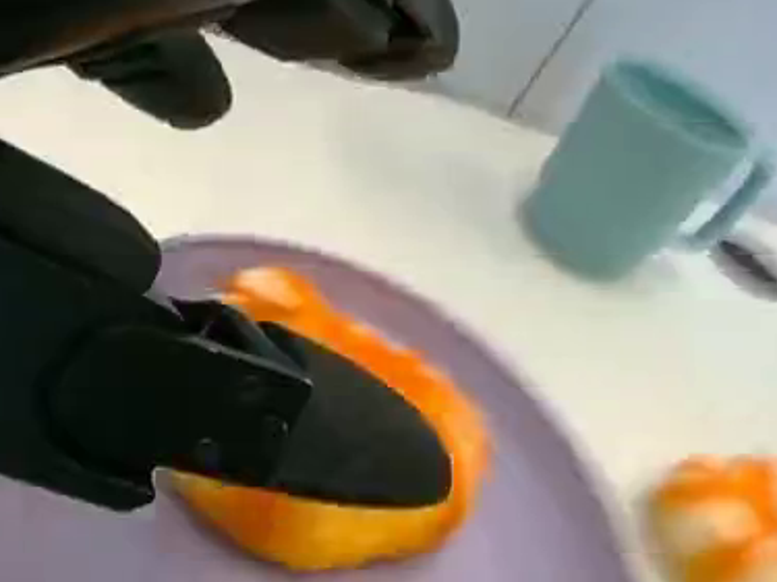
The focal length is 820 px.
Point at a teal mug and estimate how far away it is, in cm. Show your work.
Location: (649, 148)
Edge pixels: (586, 276), (708, 93)
Size in pixels = sqrt((708 - 586)**2 + (276 - 93)**2) = 220 px
True size ~ 11.0 cm
Depth = focal length * true size / size in pixels = 820 * 11.0 / 220 = 41.0 cm
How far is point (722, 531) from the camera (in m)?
0.26
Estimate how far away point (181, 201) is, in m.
0.35
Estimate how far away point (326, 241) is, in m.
0.37
